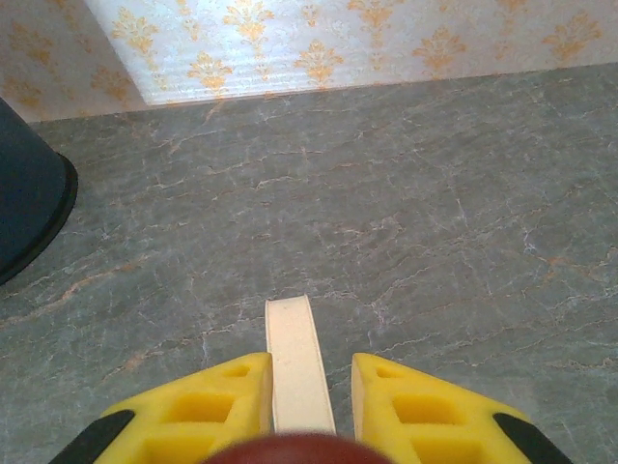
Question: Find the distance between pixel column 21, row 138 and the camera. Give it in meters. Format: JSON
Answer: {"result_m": 0.39}

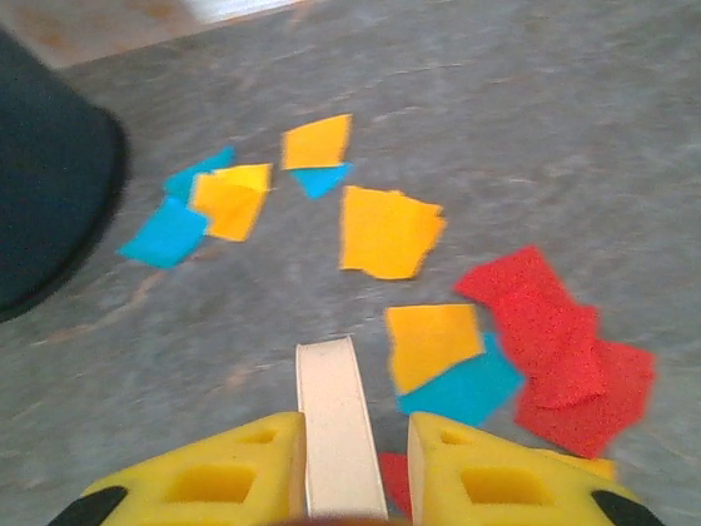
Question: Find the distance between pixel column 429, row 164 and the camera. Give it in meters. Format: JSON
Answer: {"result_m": 0.33}

